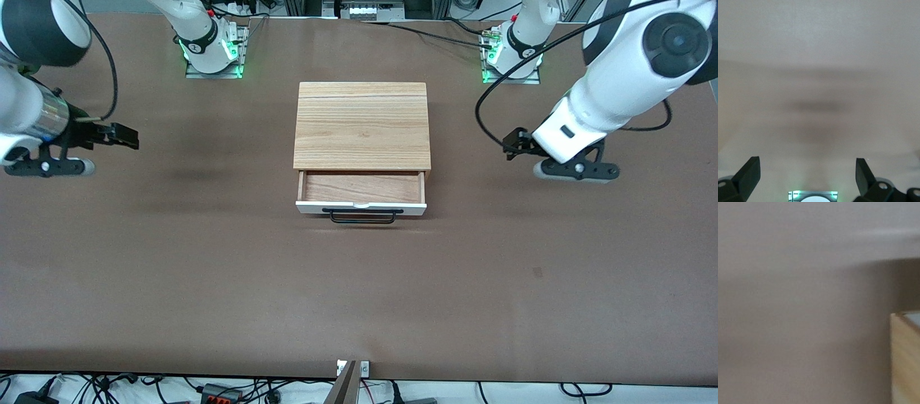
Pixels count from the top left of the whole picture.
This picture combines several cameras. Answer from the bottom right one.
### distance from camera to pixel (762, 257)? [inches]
About 19.4 inches.

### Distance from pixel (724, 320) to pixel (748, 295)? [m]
About 0.049 meters.

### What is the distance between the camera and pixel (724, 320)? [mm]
About 506 millimeters.

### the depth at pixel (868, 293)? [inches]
About 20.7 inches.

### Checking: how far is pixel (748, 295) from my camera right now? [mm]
About 503 millimeters.

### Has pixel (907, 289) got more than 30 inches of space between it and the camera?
Nope.

